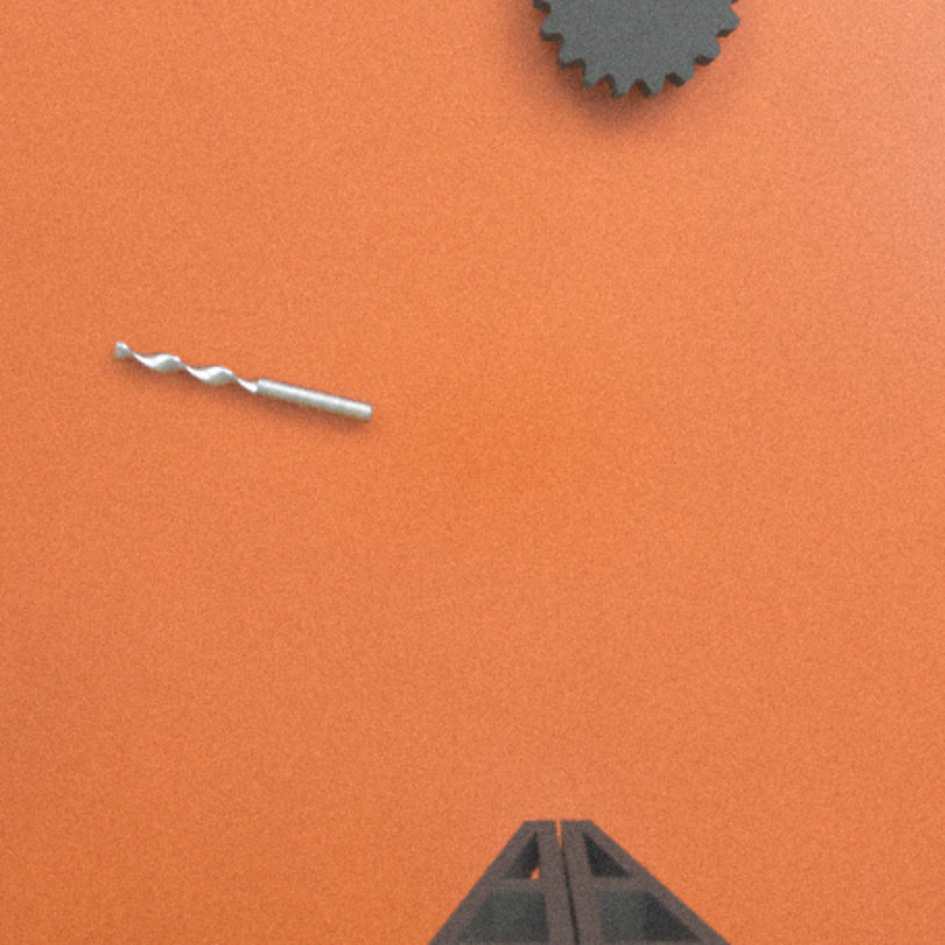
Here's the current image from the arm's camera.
the drill bit L/R of the fingertips: Left.
gripper-frame up/down to the gear: Up: 5.1 inches.
TCP aim correction toward the spot at pixel column 813, row 214: Right: 2.5 inches and up: 3.6 inches.
the gear left/right of gripper: Right.
the spot at pixel column 813, row 214 camera range: 9.2 inches.
Image up/down needed from the gripper axis for the drill bit: Up.
the gear offset from fingertips along pointing direction: 3.8 inches.
